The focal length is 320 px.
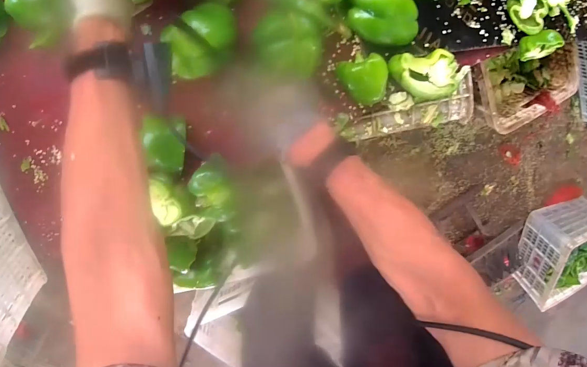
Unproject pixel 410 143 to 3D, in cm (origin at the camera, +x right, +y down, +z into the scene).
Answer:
(33.4, -11.0, 86.5)

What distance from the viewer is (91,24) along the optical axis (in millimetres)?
197

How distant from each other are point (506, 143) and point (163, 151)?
40.12 inches

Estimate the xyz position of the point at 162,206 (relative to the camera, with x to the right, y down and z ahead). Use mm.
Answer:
(-204, 37, 472)

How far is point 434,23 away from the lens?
0.412 m

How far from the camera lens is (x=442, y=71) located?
40.8 centimetres

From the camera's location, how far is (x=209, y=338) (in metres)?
0.765

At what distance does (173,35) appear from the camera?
33.1 cm

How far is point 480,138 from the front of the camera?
0.899m

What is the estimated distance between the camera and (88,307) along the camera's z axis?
0.460 feet

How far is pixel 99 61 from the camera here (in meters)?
0.199

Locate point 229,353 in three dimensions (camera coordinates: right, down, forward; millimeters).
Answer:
(-163, 461, 767)

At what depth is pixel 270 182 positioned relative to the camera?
0.581 meters
